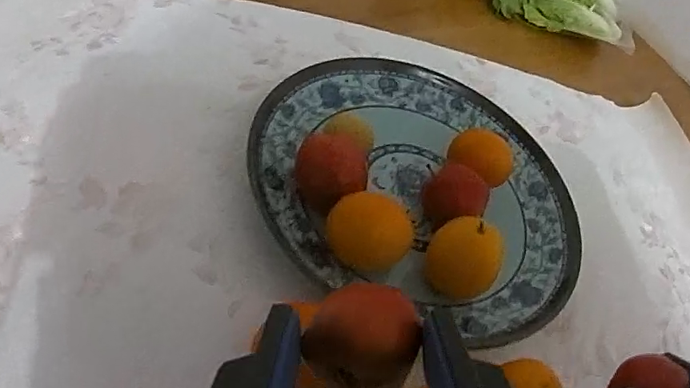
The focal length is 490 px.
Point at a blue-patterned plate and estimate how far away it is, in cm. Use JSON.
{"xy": [415, 108], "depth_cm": 28.4}
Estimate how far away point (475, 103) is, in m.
0.291
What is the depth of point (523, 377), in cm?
16.9
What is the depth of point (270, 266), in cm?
19.7
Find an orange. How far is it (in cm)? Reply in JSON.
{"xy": [477, 148], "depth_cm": 23.9}
